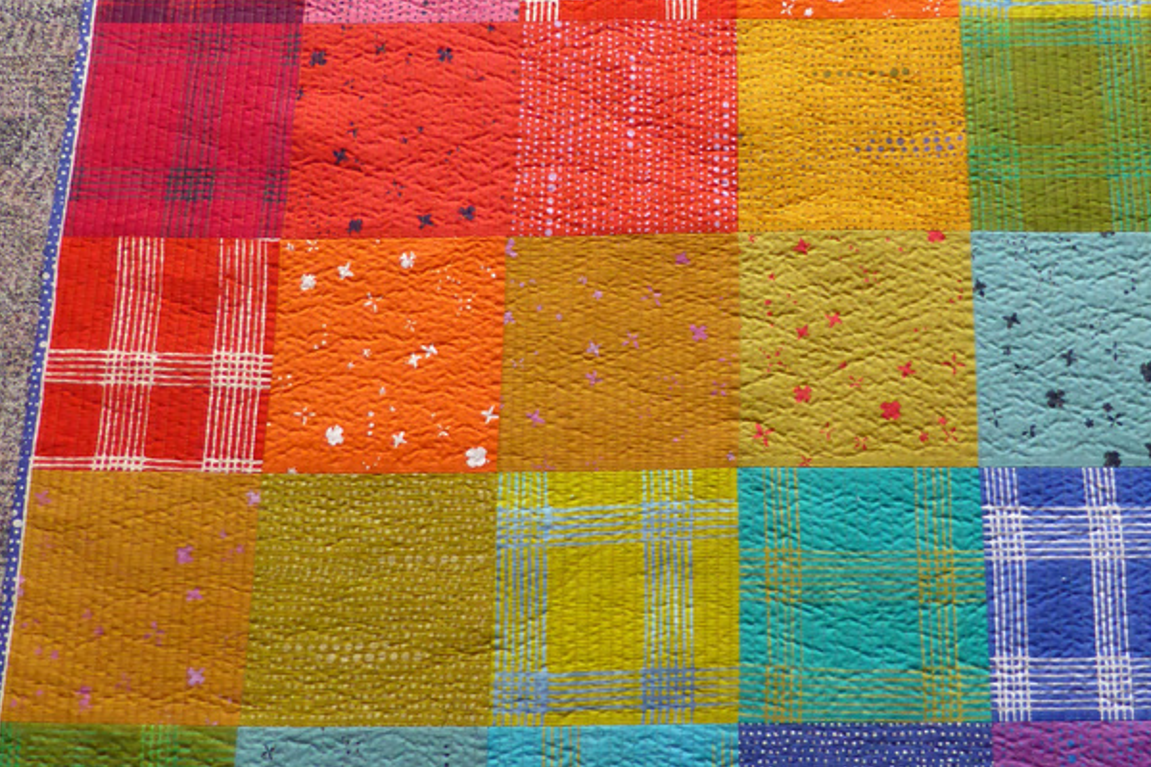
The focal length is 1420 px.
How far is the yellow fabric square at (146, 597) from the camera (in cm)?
136.6
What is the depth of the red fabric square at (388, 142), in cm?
148.8
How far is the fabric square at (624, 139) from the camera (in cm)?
148.7
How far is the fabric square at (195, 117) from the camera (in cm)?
148.8
